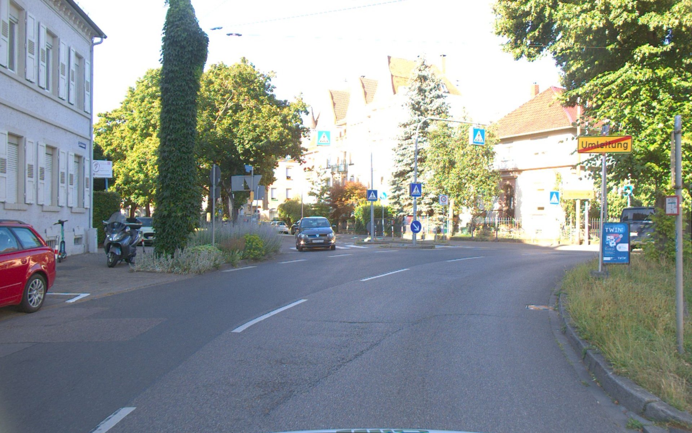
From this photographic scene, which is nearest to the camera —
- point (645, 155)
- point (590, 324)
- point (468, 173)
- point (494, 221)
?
point (590, 324)

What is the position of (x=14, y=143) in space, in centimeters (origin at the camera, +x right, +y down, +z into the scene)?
(-983, -193, 1696)

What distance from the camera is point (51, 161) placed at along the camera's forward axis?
1968 centimetres

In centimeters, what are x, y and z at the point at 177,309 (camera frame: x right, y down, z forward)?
(-266, 140, 892)

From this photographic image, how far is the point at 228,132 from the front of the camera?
138 ft

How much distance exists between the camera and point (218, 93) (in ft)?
128

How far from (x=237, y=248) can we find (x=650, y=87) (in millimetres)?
12338

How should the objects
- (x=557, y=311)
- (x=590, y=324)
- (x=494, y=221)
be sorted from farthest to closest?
(x=494, y=221), (x=557, y=311), (x=590, y=324)

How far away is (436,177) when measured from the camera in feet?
132

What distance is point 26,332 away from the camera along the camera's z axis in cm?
739

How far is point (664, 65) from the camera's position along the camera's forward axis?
1529 cm

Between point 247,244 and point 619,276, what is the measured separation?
11714mm

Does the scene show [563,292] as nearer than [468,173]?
Yes

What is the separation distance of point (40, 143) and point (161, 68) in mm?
5291

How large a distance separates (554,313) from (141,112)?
173ft

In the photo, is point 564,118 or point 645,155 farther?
point 564,118

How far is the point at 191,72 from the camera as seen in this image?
1602 centimetres

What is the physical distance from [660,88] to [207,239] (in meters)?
14.0

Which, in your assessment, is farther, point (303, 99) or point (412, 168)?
point (412, 168)

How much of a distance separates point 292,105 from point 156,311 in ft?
105

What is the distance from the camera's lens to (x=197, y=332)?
7166 millimetres

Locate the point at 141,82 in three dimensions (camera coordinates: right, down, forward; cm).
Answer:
(-2032, -1205, 5627)

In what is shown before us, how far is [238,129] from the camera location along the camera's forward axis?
120ft
